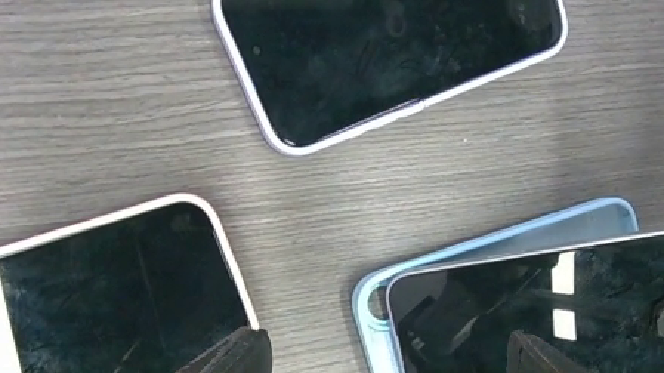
[request] Tell me the sideways distance I'd have to cover to line up with the dark phone @ (42,335). In mm, please.
[reply] 131 left
[request] Tell me the sideways distance I'd have to cover to line up with the light blue phone case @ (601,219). In mm, please.
[reply] 107 right
[request] How far does the TCP still need to travel forward to reach the level of the dark phone @ (42,335)? In mm, please. Leave out the unit.
[reply] 41
[request] Estimate how much forward motion is left before the fingertips draw level with the light blue phone case. In mm, please. Leave out the unit.
[reply] 129
